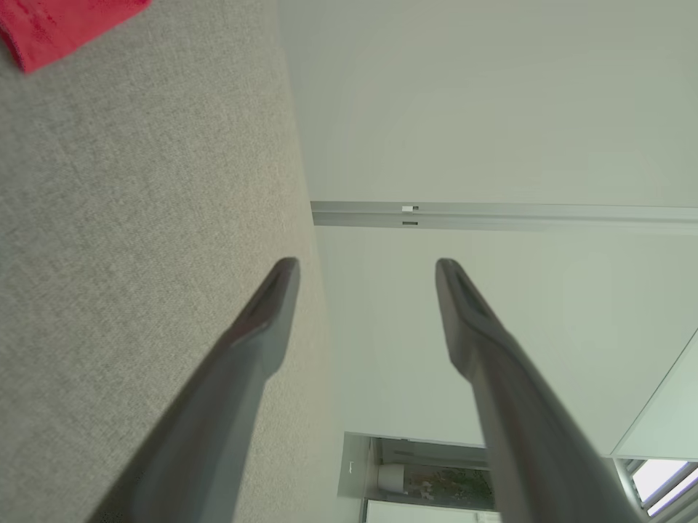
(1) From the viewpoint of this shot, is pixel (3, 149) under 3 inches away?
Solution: No
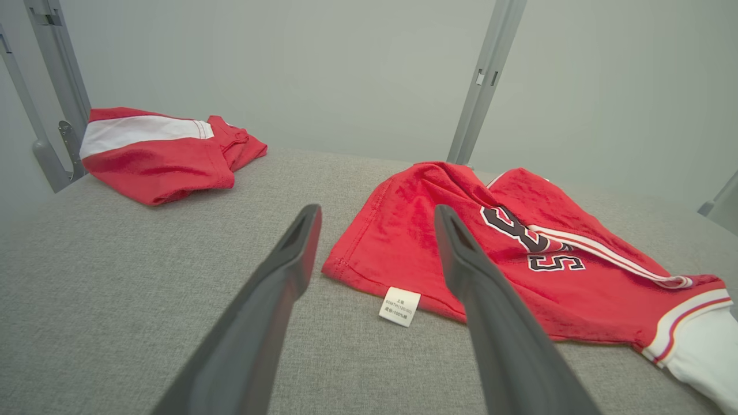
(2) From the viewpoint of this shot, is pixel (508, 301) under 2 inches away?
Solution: No
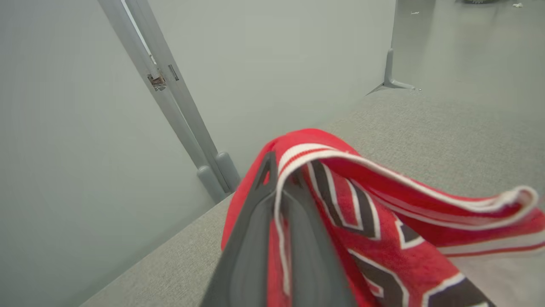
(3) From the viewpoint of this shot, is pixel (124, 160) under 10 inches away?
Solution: No
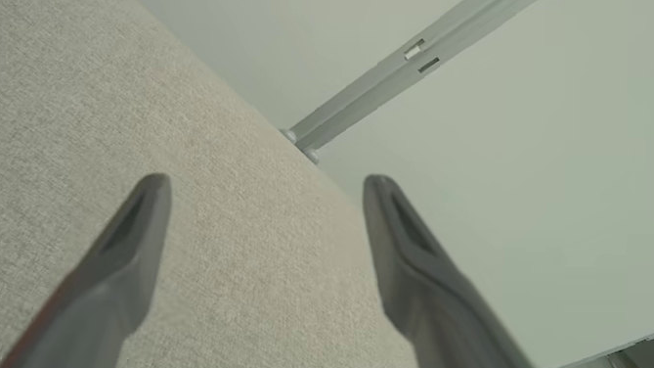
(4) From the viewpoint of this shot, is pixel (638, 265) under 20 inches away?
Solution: No
